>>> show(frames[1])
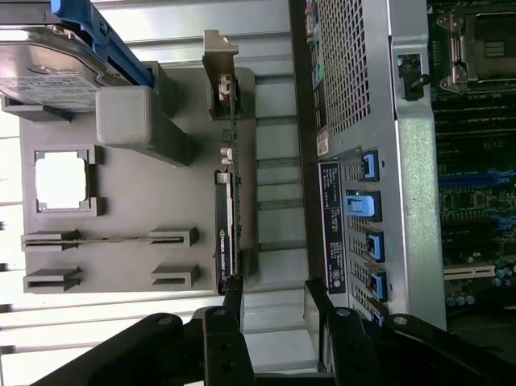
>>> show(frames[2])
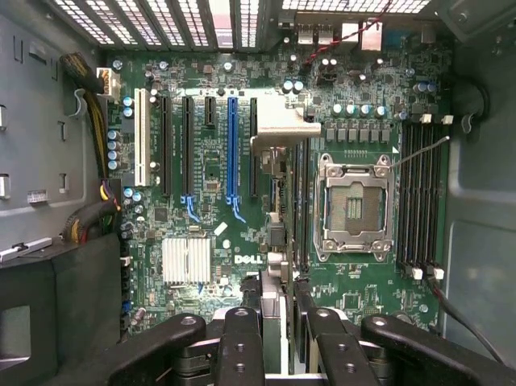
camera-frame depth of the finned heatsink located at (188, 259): 29.3 cm.
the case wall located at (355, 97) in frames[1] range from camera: 18.0 cm.
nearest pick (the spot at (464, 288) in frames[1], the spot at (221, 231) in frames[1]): The spot at (221, 231) in frames[1].
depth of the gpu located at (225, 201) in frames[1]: 22.0 cm.
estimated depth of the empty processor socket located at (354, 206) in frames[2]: 29.7 cm.
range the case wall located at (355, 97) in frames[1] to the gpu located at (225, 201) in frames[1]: 10.6 cm.
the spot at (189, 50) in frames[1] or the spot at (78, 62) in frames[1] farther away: The spot at (189, 50) in frames[1].
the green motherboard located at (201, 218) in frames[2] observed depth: 29.6 cm.
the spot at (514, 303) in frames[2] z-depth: 22.7 cm.
